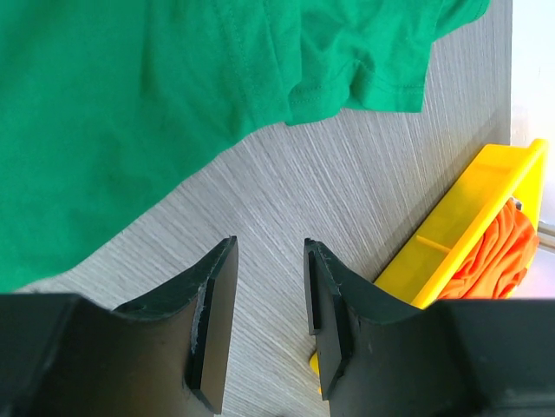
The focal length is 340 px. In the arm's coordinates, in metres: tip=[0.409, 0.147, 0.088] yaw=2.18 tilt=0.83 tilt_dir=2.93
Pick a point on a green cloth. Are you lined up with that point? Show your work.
Green cloth: at (126, 93)
Where the gripper would land if lowered straight down: (199, 206)
Error right in the image: about -0.034 m
Error up in the image: about 0.064 m
Image right, in the arm's axes = (cos(yaw), sin(yaw)) = (cos(2.18), sin(2.18)) = (-0.572, 0.820)
Image up, in the arm's axes = (-sin(yaw), cos(yaw)) = (-0.820, -0.572)
Move = error right * image right + error up * image up = -0.034 * (-0.572, 0.820) + 0.064 * (-0.820, -0.572) = (-0.033, -0.064) m
New position = tip + move = (0.409, 0.147) + (-0.033, -0.064) = (0.376, 0.083) m
Length of the move = sqrt((-0.033)^2 + (-0.064)^2) = 0.072 m
Lined up (within 0.02 m)? 0.072 >= 0.02, so no
